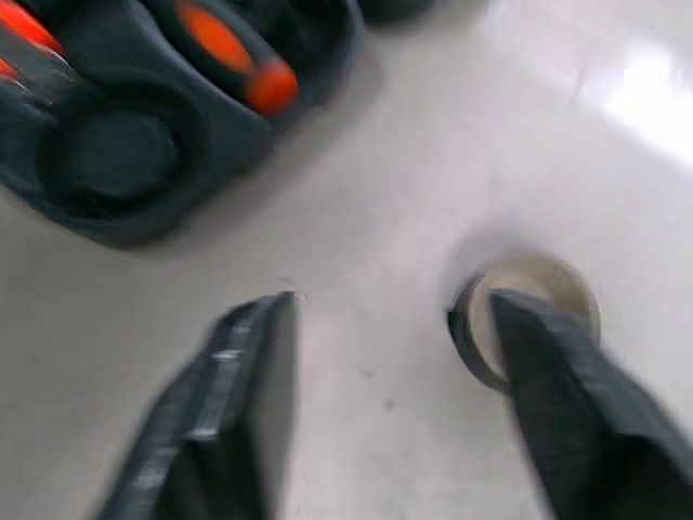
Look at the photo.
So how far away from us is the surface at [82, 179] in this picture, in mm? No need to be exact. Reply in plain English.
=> Looks like 148 mm.
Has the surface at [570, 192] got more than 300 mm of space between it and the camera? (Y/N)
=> N
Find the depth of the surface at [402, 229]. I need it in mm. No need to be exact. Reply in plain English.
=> That's 167 mm.
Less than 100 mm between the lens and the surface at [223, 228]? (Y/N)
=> N
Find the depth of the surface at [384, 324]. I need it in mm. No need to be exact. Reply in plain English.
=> Looks like 156 mm.
